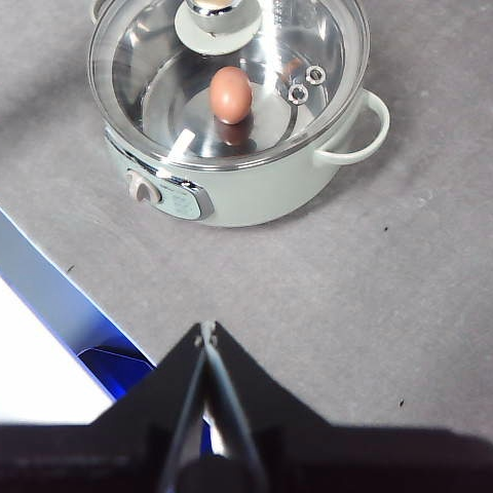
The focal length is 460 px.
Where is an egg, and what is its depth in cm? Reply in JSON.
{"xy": [230, 92], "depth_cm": 43.8}
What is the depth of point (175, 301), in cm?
46.9
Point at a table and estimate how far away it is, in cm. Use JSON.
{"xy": [405, 340], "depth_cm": 42.8}
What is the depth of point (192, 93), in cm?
50.8
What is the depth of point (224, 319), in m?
0.46
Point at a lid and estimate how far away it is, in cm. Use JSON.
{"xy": [281, 83], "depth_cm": 49.1}
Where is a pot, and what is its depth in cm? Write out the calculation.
Position in the image: (240, 196)
Opposite edges: (102, 114), (389, 114)
Size in pixels = 389 - 102 = 287 px
Real size ≈ 23.6 cm
Distance from the camera = focal length × real size / size in pixels = 460 × 23.6 / 287 = 37.8 cm
